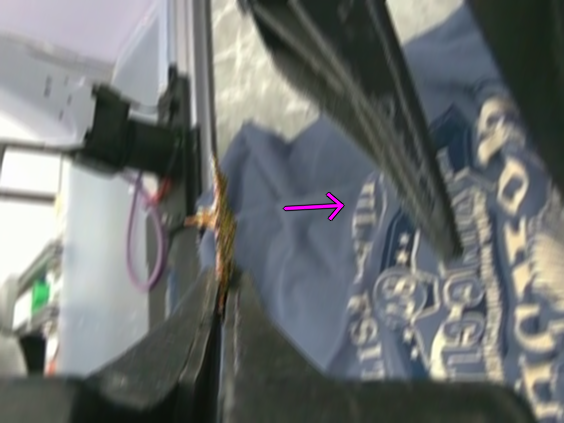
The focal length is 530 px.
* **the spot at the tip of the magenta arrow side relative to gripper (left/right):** right
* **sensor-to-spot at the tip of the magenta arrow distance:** 379 millimetres
